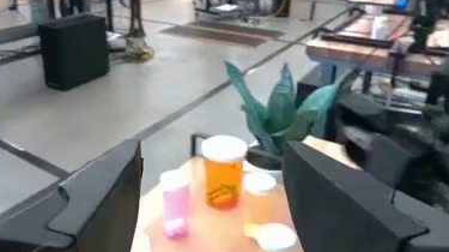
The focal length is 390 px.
The amber bottle near (223, 171) lies at roughly 40.2 centimetres from the camera.
The separation between the fingertips and the pink bottle near (176, 202) measures 26.6 centimetres.
The sideways correction needed to align the end effector with the amber bottle near (223, 171) is 2.9 centimetres right.
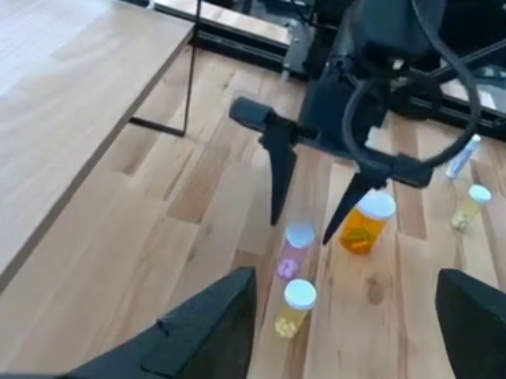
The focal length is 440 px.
The orange bottle near (363, 223) lies at roughly 47.9 centimetres from the camera.
The sideways correction needed to align the end effector with the orange bottle near (363, 223) is 4.1 centimetres right.
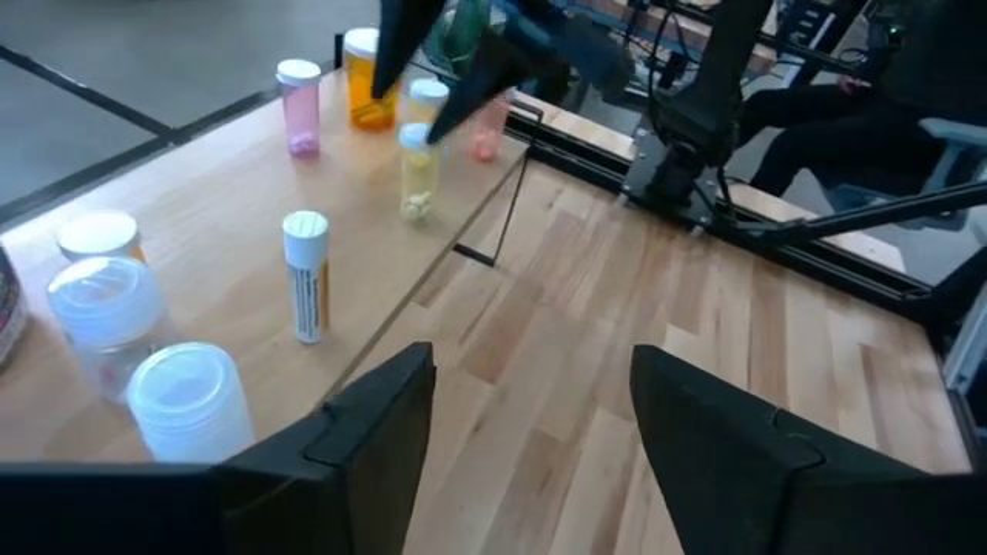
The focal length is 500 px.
The slim white vial near (306, 276) lies at roughly 22.1 centimetres from the camera.
The sideways correction needed to align the end effector with the pink bottle near (298, 107) is 14.7 centimetres left.
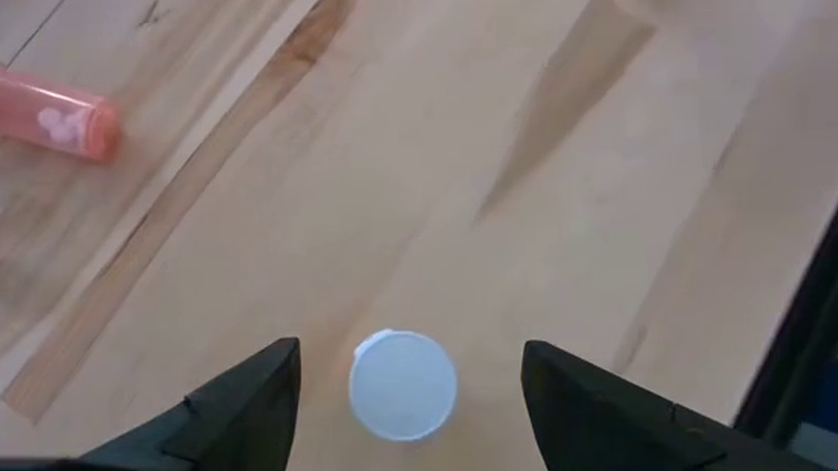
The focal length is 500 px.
The pink bottle near (14, 104) lies at roughly 18.0 centimetres from the camera.
The sideways correction needed to align the end effector with the pink bottle near (14, 104) is 14.3 centimetres left.
